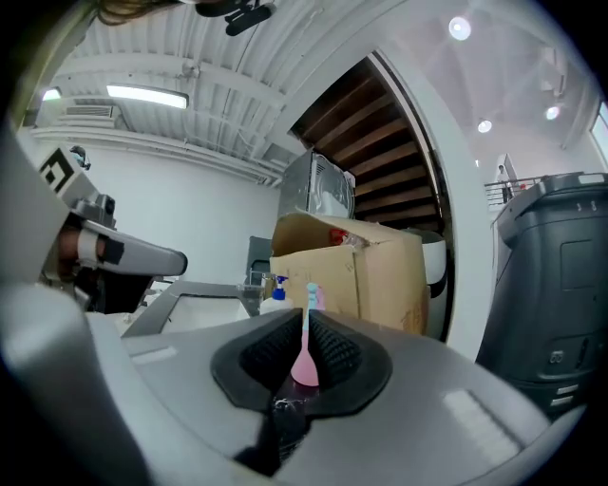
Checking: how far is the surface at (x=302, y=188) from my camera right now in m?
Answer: 1.06m
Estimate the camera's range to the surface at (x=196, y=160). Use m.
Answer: 1.86m
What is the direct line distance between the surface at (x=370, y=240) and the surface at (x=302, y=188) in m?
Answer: 0.91m
